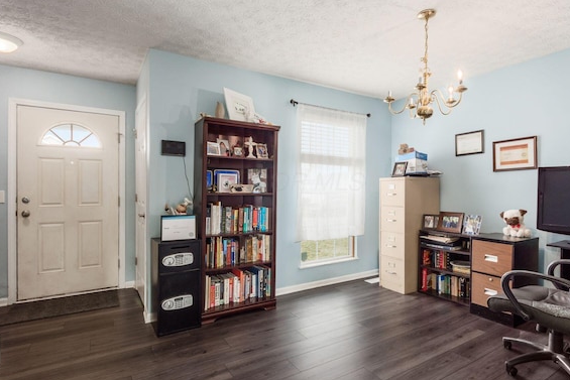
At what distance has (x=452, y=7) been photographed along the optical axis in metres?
2.11

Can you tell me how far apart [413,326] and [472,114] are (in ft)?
8.10

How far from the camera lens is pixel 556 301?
79.4 inches

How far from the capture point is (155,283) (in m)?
2.74

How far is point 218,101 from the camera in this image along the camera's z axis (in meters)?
3.23

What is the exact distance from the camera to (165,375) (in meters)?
2.11

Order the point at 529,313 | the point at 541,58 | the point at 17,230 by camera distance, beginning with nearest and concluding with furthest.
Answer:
the point at 529,313
the point at 541,58
the point at 17,230

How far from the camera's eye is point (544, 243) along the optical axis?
290 centimetres

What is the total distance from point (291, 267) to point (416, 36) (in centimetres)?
273

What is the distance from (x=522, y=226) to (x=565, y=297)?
1021 mm

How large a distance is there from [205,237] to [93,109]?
2.21 m

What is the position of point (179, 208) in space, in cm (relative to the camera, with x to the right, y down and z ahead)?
(-98, 17, 294)

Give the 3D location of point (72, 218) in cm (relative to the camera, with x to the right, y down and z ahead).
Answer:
(-242, 32, 365)

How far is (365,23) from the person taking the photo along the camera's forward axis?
2.37 m

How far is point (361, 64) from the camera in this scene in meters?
3.19

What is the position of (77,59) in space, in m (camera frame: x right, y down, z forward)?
(-2.09, -1.32, 3.18)

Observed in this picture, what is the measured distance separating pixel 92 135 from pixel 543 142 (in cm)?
487

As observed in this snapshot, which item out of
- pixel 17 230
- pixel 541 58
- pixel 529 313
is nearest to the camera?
pixel 529 313

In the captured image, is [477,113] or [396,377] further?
[477,113]

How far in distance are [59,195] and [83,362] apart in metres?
2.06

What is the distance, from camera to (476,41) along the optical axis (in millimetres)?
2622

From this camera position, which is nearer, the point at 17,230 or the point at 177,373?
the point at 177,373
